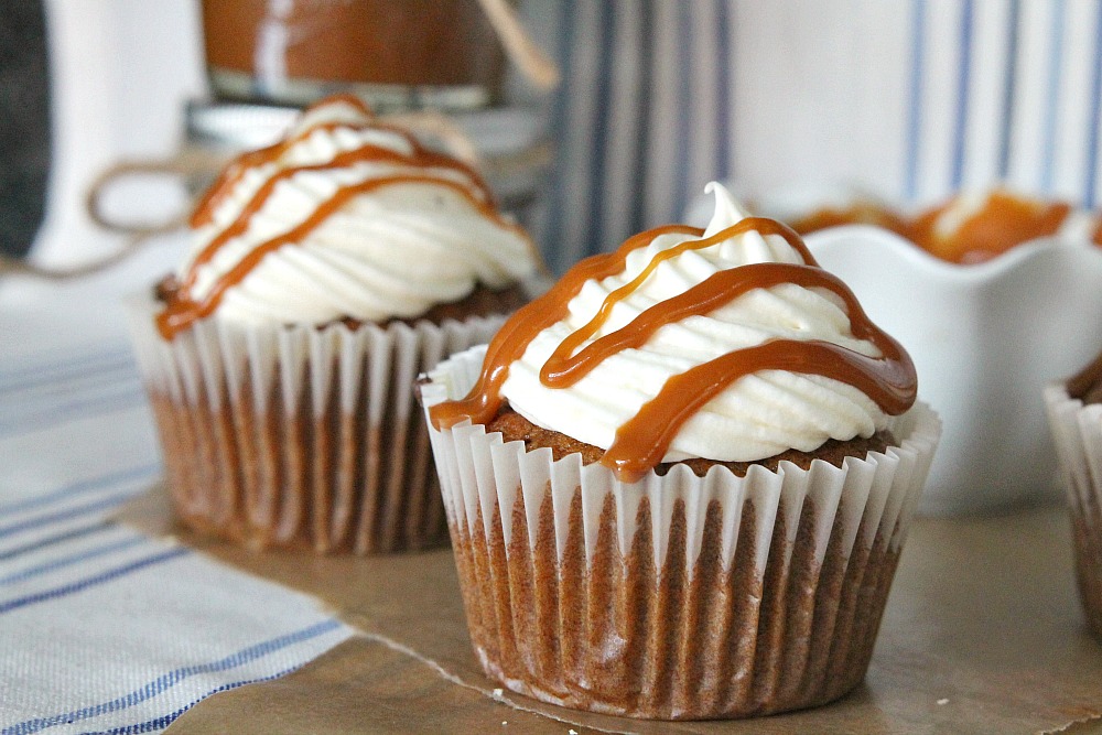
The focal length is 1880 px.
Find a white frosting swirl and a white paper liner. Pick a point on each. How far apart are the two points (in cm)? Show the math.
White frosting swirl: at (700, 342), depth ≈ 25.4 cm
White paper liner: at (678, 532), depth ≈ 25.4 cm
Offset in the image plane ≈ 2.6 cm
Depth offset = 25.4 − 25.4 = 0.0 cm
Distance = √(offset in the image plane² + depth offset²) = √(2.6² + 0.0²) = 2.6 cm
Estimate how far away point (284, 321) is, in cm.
31.7
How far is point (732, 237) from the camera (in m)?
0.27
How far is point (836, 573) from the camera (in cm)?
26.1
